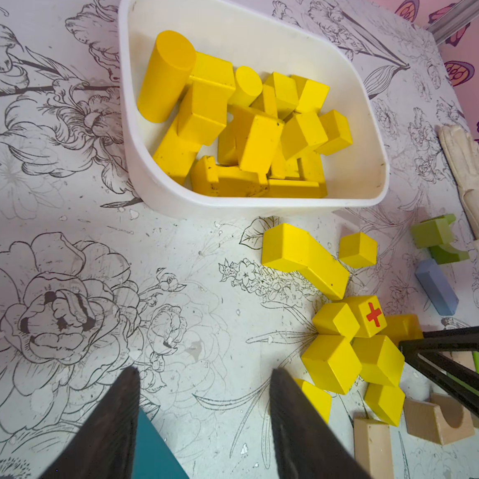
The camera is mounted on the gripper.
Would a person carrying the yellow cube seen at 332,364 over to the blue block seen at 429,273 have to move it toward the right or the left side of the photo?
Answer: Right
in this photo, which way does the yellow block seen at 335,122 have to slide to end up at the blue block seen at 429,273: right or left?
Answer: Right
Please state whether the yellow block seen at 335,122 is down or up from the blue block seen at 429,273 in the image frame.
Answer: Up
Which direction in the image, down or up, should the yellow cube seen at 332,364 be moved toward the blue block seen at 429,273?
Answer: Up
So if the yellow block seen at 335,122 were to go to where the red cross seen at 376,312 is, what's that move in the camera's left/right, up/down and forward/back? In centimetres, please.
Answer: 3.0 cm right, 17.0 cm down, 1.8 cm back
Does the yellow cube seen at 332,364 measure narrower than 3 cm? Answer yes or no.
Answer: No
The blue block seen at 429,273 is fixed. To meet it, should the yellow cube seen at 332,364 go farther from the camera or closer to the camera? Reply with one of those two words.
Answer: Farther
